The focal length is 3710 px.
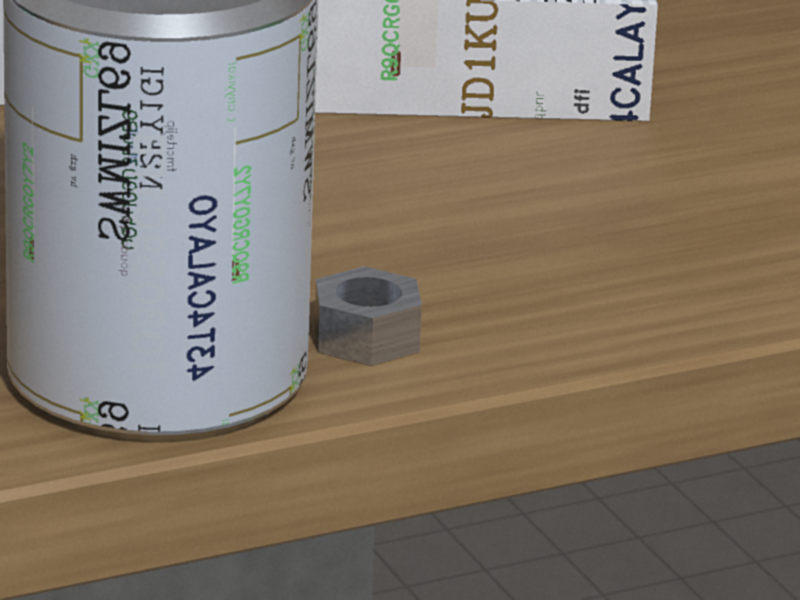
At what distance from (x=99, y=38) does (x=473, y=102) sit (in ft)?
0.802

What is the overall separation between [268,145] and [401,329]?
85mm

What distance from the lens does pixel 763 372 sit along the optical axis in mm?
950

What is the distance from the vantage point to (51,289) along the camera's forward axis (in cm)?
87.7

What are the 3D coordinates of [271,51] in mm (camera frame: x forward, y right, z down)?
(854, -30, -57)

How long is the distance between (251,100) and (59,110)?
4.4 centimetres

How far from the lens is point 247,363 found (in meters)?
0.885

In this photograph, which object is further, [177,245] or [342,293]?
[342,293]

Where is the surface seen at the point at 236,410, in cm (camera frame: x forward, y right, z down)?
(88.9, -3.9, 2.6)

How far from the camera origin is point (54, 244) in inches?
34.30

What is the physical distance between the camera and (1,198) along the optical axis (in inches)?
39.79

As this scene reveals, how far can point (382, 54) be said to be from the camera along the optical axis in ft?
3.484

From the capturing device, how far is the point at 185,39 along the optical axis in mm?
841

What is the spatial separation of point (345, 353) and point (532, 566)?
5.089 feet

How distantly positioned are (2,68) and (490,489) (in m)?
0.222

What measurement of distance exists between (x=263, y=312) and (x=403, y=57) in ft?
0.645

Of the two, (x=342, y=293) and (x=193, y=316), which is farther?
(x=342, y=293)

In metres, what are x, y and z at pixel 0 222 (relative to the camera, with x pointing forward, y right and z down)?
(0.997, -0.107, -0.021)

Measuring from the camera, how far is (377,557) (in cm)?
247.3

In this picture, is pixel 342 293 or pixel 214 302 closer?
pixel 214 302

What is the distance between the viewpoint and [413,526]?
251.2 centimetres
